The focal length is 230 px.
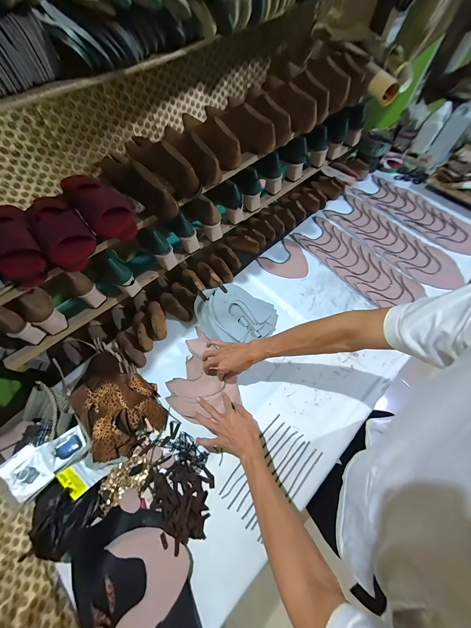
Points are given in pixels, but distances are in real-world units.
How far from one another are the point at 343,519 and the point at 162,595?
0.41 meters

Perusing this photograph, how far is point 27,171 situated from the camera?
0.62 metres

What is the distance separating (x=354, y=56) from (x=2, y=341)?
1291 mm

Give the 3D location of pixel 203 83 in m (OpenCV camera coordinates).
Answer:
(-0.103, -0.749, 0.755)

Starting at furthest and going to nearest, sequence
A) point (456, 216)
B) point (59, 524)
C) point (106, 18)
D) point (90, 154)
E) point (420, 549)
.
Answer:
point (456, 216)
point (90, 154)
point (59, 524)
point (106, 18)
point (420, 549)

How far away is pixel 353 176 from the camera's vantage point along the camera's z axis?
101.4cm

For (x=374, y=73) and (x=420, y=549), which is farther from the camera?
(x=374, y=73)

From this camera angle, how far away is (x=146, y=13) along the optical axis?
1.030 feet

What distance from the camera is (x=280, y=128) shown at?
625 millimetres

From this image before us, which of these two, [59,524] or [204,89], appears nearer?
[59,524]

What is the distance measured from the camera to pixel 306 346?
46.5cm

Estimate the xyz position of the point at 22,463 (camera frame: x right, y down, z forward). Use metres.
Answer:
(-0.502, 0.352, 0.548)

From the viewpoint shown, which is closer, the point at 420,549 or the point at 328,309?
the point at 420,549

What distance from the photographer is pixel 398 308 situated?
1.109ft

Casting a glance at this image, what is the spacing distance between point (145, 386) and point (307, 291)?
59.0 centimetres

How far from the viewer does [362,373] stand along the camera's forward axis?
0.68 metres

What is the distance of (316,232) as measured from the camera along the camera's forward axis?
0.92 m

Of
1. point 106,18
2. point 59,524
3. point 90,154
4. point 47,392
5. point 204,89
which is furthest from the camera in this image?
point 204,89

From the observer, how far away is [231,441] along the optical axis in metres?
0.53

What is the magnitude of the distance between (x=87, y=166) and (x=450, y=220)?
1.30 meters

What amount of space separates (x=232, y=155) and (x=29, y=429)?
87.9 cm

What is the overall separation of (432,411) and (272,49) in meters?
1.13

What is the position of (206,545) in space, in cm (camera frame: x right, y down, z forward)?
(-6.6, 52.0, 52.2)
